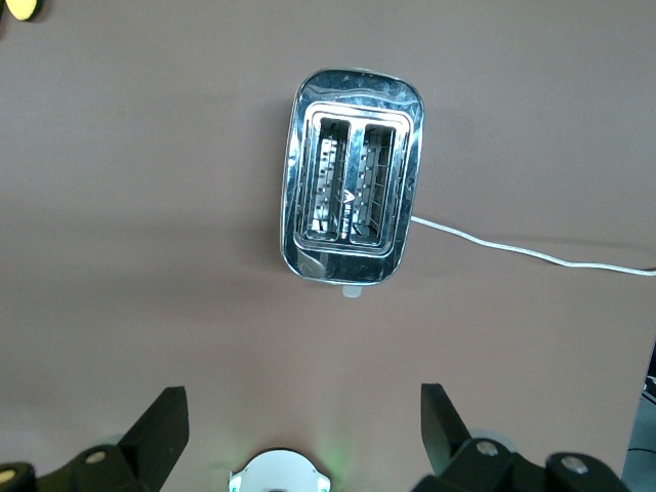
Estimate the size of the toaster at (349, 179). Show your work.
Physical size ~ 24.7 cm
Opposite edges: (338, 284), (362, 70)
Size in pixels = sqrt((362 - 338)**2 + (284 - 70)**2) = 215 px
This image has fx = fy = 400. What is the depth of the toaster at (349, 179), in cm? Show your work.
Distance from the camera = focal length * physical size / size in pixels = 400 * 24.7 / 215 = 46.0 cm
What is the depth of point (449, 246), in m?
0.669
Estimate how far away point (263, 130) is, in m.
0.618
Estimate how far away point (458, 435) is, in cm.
11.4
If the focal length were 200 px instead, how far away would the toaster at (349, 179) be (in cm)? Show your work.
Distance from the camera = focal length * physical size / size in pixels = 200 * 24.7 / 215 = 23.0 cm
